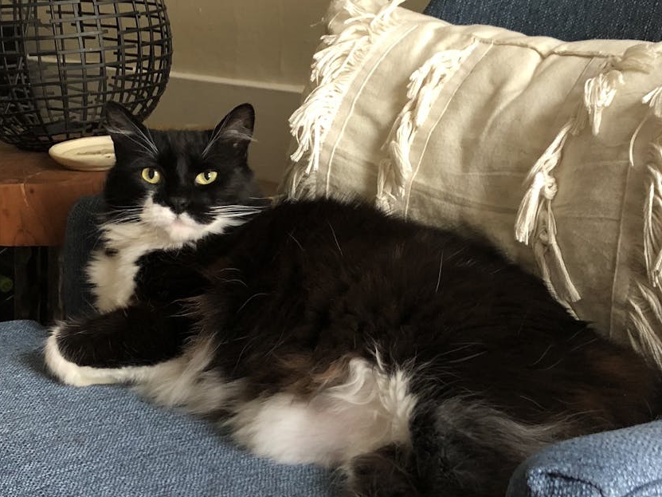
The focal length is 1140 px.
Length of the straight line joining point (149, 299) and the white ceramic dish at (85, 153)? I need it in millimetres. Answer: Looks like 367 millimetres.
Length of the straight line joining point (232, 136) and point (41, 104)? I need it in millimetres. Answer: Looks like 366 millimetres.
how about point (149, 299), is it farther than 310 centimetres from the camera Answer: no
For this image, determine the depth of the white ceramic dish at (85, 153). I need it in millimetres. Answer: Around 1600 millimetres.
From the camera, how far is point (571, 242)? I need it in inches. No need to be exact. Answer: I'd say 44 inches.
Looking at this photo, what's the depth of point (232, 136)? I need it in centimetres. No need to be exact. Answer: The camera is 138 centimetres from point (232, 136).
